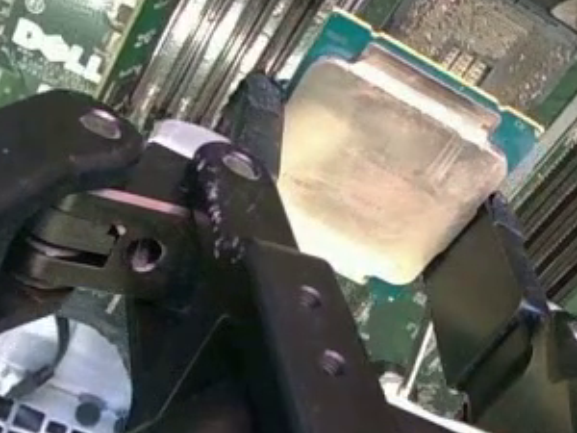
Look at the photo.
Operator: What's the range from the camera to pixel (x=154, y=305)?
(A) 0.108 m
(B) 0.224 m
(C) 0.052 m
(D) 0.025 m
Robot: (A) 0.108 m
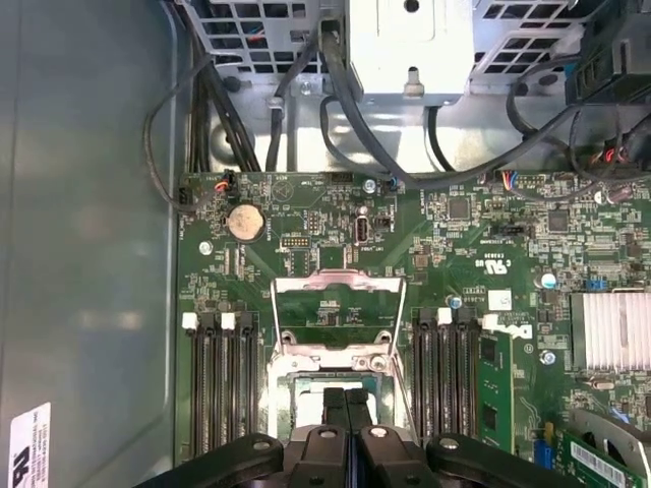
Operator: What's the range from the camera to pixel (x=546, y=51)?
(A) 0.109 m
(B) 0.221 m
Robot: (B) 0.221 m
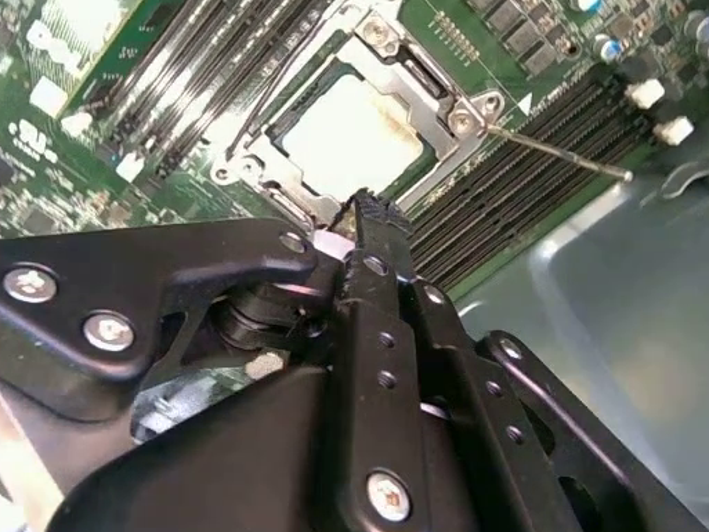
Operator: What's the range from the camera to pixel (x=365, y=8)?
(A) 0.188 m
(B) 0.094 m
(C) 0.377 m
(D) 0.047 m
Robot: (A) 0.188 m
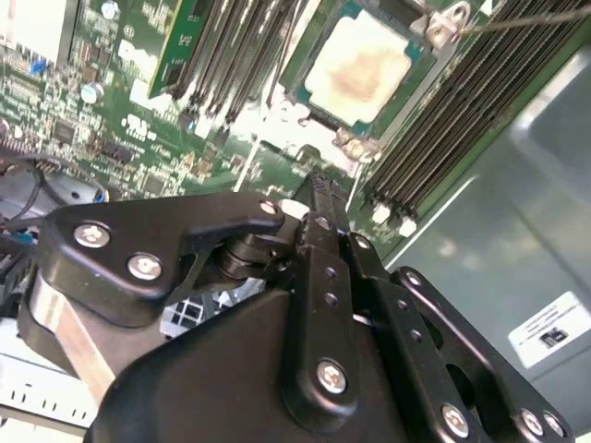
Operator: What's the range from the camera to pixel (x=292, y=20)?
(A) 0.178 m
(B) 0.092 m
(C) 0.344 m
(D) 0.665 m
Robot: (A) 0.178 m
